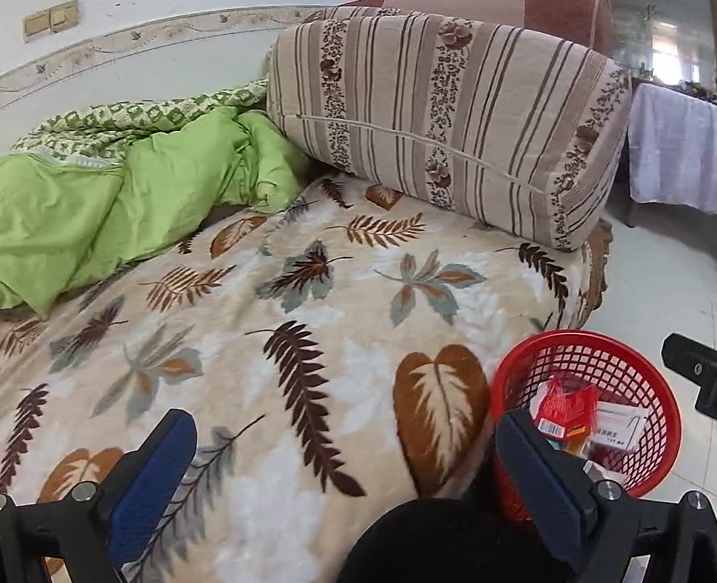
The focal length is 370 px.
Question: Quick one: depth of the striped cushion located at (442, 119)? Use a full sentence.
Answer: The estimated depth of the striped cushion located at (442, 119) from the camera is 56.2 cm.

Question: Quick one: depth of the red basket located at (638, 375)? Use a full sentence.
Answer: The estimated depth of the red basket located at (638, 375) from the camera is 31.0 cm.

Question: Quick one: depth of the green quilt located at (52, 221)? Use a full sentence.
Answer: The estimated depth of the green quilt located at (52, 221) from the camera is 51.8 cm.

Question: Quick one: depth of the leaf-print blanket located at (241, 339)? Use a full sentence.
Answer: The estimated depth of the leaf-print blanket located at (241, 339) from the camera is 42.3 cm.

